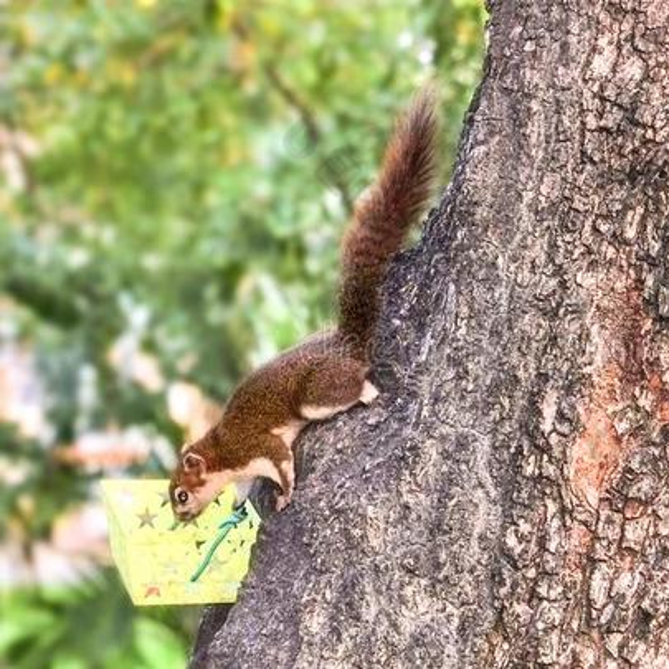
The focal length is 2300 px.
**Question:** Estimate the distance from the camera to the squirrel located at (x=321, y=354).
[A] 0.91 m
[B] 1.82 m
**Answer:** [B] 1.82 m

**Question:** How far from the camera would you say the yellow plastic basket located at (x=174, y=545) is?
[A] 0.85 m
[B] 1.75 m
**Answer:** [B] 1.75 m

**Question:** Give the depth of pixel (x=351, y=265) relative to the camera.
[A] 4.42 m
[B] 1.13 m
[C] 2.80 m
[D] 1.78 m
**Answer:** [D] 1.78 m

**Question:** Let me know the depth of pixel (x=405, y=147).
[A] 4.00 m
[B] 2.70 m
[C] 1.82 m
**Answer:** [C] 1.82 m

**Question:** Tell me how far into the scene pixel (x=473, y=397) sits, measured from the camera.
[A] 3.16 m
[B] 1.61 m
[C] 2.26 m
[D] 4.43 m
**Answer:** [B] 1.61 m

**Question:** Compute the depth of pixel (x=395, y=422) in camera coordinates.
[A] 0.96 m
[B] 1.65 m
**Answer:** [B] 1.65 m

